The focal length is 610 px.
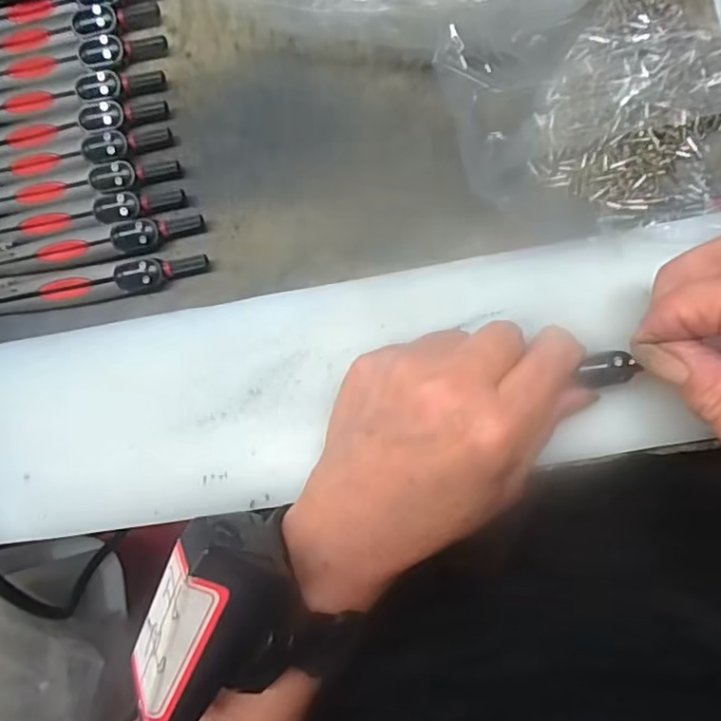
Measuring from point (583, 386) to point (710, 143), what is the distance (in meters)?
0.128

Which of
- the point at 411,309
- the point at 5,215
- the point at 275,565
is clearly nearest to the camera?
the point at 275,565

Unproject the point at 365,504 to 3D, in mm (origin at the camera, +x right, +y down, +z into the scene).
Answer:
(2, 53, 219)

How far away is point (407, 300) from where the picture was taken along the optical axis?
0.872 feet

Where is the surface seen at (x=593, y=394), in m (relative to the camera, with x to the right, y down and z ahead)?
(0.092, 0.014, 0.240)

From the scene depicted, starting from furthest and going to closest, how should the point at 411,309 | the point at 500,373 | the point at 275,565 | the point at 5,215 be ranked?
the point at 5,215 > the point at 411,309 > the point at 500,373 > the point at 275,565

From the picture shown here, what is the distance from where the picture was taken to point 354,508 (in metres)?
0.220

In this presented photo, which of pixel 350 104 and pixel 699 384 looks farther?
pixel 350 104

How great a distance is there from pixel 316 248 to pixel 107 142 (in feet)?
0.365

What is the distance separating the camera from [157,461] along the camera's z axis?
0.269 m

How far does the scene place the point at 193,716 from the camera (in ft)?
0.626

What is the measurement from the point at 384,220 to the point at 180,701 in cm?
21.1

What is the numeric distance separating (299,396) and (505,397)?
0.320 feet

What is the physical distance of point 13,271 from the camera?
29.0cm

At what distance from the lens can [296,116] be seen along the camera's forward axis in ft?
0.966

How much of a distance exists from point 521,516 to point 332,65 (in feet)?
0.798

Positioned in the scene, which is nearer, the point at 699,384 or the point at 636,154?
the point at 699,384

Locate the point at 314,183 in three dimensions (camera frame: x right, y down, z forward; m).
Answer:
(-0.022, -0.083, 0.289)

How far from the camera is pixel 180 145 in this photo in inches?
11.77

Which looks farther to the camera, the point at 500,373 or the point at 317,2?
the point at 317,2

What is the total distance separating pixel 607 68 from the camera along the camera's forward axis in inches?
10.59

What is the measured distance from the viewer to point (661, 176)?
10.66 inches

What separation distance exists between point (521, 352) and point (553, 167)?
3.97 inches
